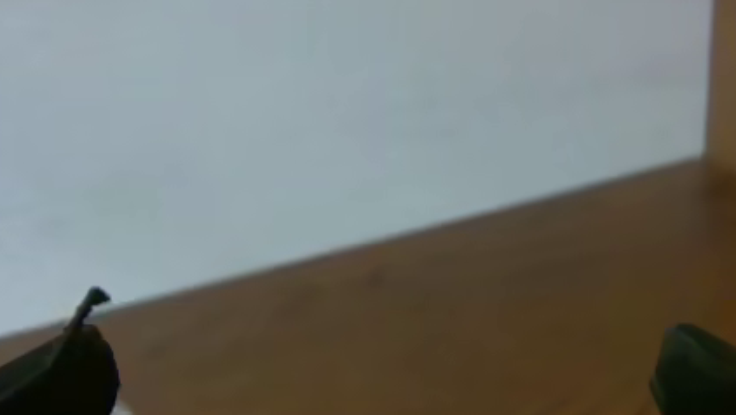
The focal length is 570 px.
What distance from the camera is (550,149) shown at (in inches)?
26.51

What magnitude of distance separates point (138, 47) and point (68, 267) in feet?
0.82

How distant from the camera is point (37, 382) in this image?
0.256 feet

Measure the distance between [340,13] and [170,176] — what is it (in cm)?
24.6

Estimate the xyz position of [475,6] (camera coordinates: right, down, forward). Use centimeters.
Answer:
(11.4, -21.5, 58.5)

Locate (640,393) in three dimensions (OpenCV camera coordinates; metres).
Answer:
(0.195, 0.132, 0.408)

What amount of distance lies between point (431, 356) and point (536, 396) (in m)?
0.09

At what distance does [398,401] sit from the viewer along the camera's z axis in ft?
1.47

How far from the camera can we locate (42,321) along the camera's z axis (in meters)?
0.64

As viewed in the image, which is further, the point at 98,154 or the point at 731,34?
the point at 731,34

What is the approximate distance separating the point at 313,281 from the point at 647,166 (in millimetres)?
446

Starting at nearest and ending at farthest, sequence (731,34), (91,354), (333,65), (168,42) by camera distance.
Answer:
(91,354), (168,42), (333,65), (731,34)

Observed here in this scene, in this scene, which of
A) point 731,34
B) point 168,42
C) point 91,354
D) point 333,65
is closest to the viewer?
point 91,354

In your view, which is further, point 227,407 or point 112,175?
point 112,175

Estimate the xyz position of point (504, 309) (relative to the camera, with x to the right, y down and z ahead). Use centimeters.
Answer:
(12.5, 9.2, 52.3)

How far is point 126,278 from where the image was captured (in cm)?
63.4

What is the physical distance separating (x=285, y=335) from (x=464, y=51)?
34.8 cm

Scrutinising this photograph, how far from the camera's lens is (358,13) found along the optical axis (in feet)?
1.85

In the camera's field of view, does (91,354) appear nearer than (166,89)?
Yes

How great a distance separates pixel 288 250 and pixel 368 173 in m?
0.13

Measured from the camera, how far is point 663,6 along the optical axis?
62.6 cm

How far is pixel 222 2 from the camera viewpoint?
1.762 ft

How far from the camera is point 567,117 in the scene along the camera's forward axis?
66.0 cm
